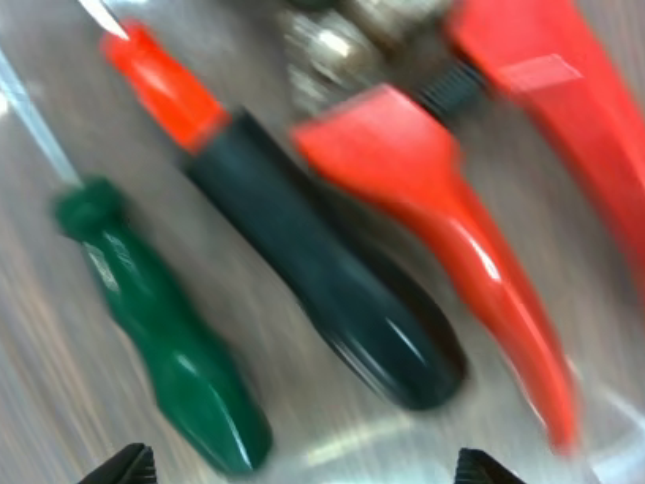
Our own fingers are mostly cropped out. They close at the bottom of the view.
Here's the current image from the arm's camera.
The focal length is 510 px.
Input: For alignment with the green screwdriver @ (207, 405), what lateral step should the arm take?
[1] 21mm to the left [2] 21mm to the right
Output: 1
Input: From the tips of the fingers, how far forward along the approach axis is the green screwdriver @ (207, 405) (mm)?
Output: 20mm.
